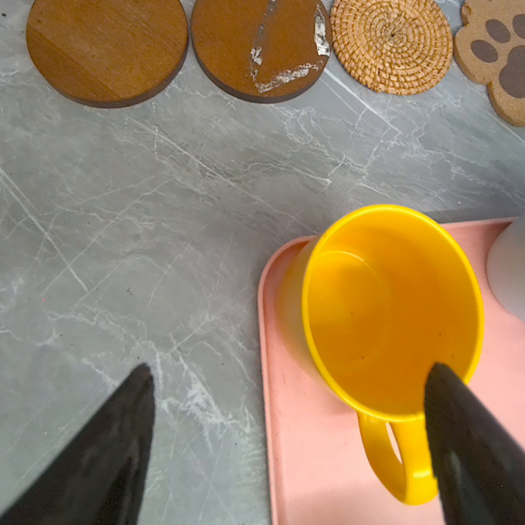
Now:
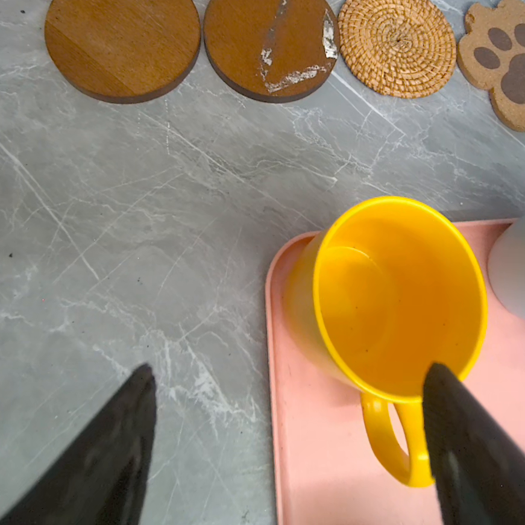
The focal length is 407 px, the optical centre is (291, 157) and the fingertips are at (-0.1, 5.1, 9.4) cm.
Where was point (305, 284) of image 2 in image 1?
[296, 294]
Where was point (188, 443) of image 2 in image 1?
[181, 457]
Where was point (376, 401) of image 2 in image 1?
[372, 418]
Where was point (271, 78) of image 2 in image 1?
[261, 77]
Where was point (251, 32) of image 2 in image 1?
[240, 31]
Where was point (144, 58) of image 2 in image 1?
[130, 60]
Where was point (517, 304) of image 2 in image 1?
[517, 307]
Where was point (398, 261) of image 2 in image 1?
[392, 266]
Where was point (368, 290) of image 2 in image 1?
[363, 295]
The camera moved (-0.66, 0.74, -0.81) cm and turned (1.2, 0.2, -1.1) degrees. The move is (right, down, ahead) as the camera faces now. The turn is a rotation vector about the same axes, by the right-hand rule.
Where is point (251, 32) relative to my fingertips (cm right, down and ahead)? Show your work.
Same point in image 1: (240, 31)
Lens distortion: small
Without the rotation = (240, 31) rotated by (-1.2, -0.2, 1.1) degrees = (241, 39)
Disparity in x = 241 - 251 = -10 px
Pixels from centre = 241 - 291 = -50 px
Depth = (focal length × move right - pixels from centre × move ahead) / disparity = (407 × (-0.66) - (-50) × (-0.81)) / (-10) = (-268.62 - 40.5) / (-10) = -309.12 / (-10) = 30.9 cm
Right of the camera ≈ -3.1 cm
Down from the camera ≈ -8.9 cm
From the fingertips = (right, down, depth) - fingertips = (-3.1, -8.9, 30.9) - (-0.1, 5.1, 9.4) = (-3.0, -14.0, 21.5) cm
Between the fingers? no
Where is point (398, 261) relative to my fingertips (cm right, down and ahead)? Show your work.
Same point in image 1: (392, 266)
Lens distortion: small
Without the rotation = (392, 266) rotated by (-1.2, -0.2, 1.1) degrees = (389, 277)
Disparity in y = 277 - 261 = 16 px
Pixels from centre = 277 - 157 = 120 px
Depth = (focal length × move down - pixels from centre × move ahead) / disparity = (407 × 0.74 - 120 × (-0.81)) / 16 = (301.18 - (-97.2)) / 16 = 398.38 / 16 = 24.9 cm
Right of the camera ≈ 6.5 cm
Down from the camera ≈ 6.0 cm
From the fingertips = (right, down, depth) - fingertips = (6.5, 6.0, 24.9) - (-0.1, 5.1, 9.4) = (6.6, 0.9, 15.5) cm
Between the fingers? no
